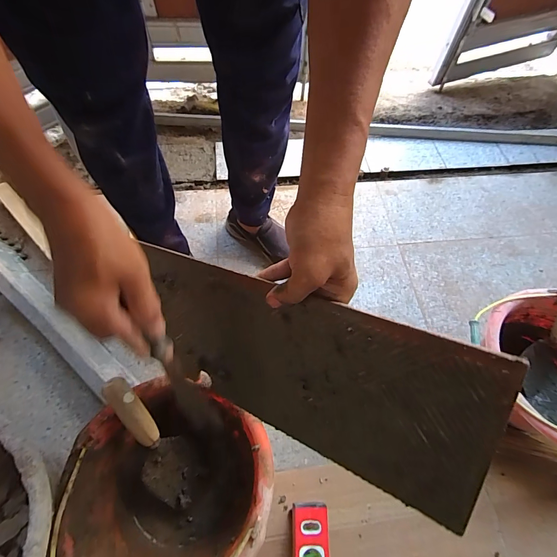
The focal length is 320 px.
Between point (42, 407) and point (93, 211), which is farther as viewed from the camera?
point (42, 407)

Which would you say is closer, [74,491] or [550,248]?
[74,491]

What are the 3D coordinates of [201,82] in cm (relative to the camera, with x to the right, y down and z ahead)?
(-29.7, -76.3, 124.4)

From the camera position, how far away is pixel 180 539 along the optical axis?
20.86 inches

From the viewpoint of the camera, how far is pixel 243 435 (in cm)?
57.4

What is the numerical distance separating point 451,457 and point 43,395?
74.1cm

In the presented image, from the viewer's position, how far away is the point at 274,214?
0.912m

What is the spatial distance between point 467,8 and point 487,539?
1.471 m

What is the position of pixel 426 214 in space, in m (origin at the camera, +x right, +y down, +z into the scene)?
(0.439, -0.189, 0.949)

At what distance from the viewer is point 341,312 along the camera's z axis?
295 mm

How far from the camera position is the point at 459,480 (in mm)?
267

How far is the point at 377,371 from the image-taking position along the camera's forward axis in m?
0.288

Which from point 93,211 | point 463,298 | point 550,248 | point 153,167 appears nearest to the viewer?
point 93,211

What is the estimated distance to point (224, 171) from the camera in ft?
3.294

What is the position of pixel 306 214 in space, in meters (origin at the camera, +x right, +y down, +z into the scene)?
(0.024, -0.055, 0.277)

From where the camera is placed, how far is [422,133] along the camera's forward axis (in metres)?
1.160

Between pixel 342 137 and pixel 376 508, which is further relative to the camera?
pixel 376 508

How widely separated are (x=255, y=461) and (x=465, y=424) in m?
0.313

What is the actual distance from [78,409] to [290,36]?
0.757 meters

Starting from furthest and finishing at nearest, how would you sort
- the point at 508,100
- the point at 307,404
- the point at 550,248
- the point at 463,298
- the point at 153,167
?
the point at 508,100, the point at 550,248, the point at 463,298, the point at 153,167, the point at 307,404

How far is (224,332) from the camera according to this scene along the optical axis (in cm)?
39.8

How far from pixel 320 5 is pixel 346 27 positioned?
35 millimetres

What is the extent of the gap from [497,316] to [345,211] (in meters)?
0.487
